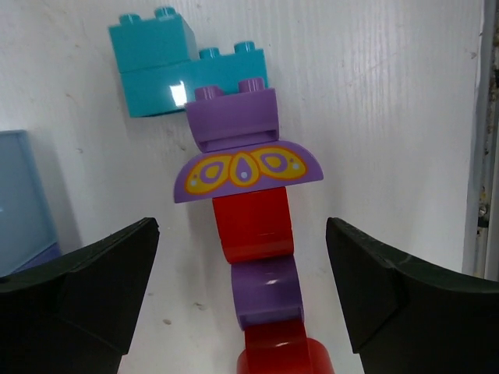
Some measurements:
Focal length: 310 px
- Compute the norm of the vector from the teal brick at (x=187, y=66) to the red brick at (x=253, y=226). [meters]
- Somewhere around 0.075 m.
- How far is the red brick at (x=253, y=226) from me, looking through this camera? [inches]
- 5.3 in, roughly.
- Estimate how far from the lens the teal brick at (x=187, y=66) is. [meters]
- Depth: 0.131 m.
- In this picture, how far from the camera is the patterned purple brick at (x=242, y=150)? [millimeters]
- 123 mm, roughly.
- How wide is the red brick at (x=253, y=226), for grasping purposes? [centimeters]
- The red brick at (x=253, y=226): about 3.2 cm.
